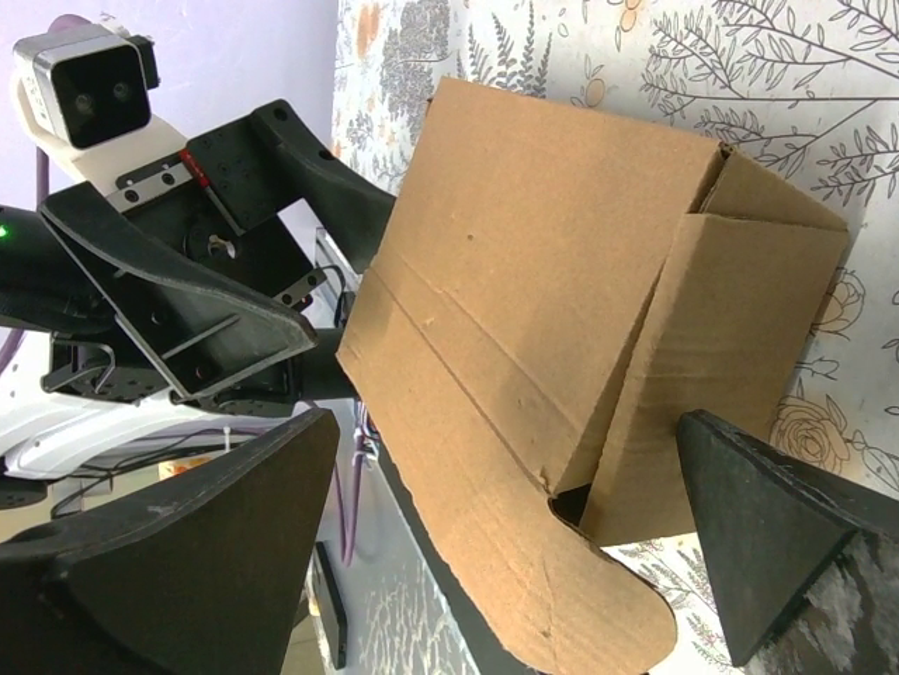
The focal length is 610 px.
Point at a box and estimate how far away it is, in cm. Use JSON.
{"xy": [597, 280], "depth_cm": 15.2}
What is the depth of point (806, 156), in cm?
16.2
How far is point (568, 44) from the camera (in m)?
0.26
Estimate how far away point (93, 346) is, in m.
0.37
